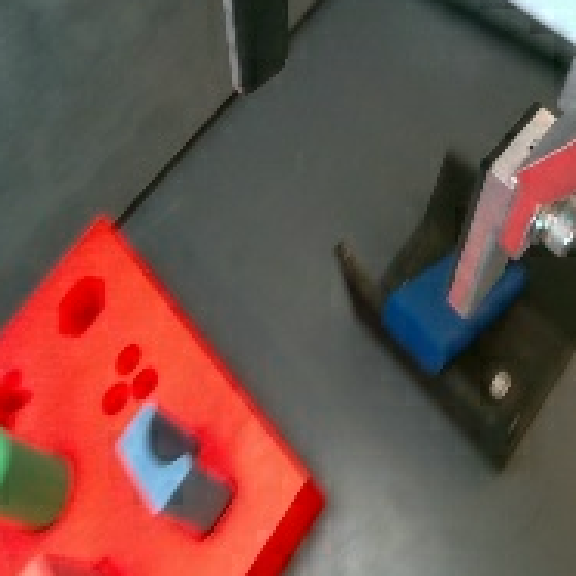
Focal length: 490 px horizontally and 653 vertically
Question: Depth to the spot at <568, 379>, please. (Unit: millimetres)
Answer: approximately 288 millimetres

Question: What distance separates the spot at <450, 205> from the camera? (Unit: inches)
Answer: approximately 13.1 inches

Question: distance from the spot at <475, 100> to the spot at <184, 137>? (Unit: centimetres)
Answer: approximately 25.4 centimetres

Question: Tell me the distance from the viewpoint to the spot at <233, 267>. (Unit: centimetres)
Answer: approximately 39.1 centimetres

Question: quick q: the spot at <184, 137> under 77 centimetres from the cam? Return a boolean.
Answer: true

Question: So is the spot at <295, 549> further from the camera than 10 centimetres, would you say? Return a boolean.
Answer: true

